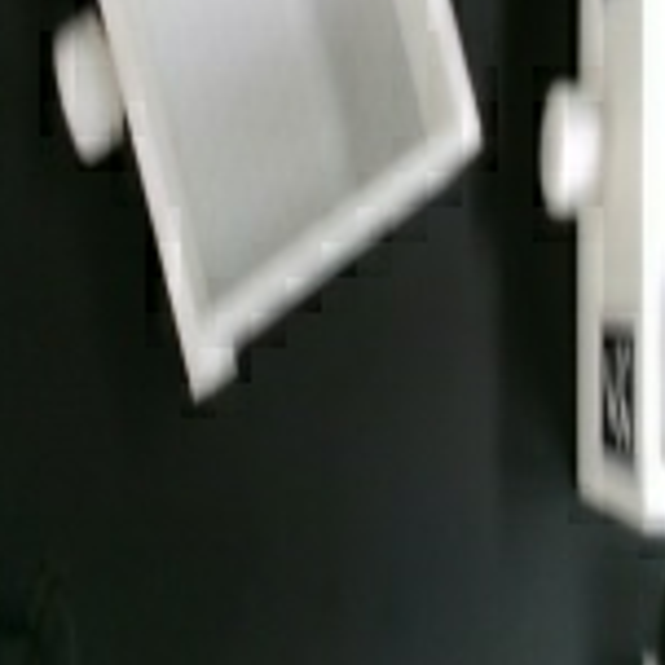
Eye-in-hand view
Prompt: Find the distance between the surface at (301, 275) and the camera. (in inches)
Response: About 7.0 inches.

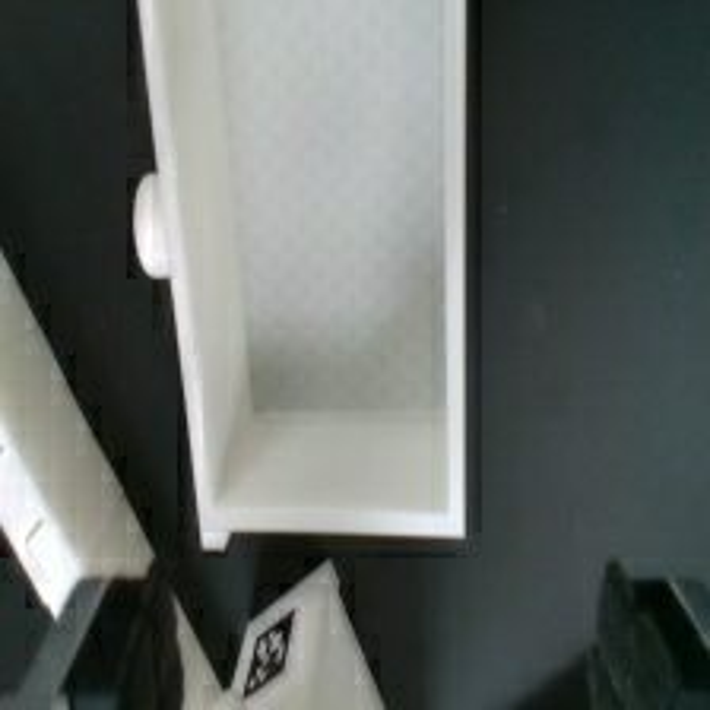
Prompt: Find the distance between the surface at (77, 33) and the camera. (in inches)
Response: About 7.0 inches.

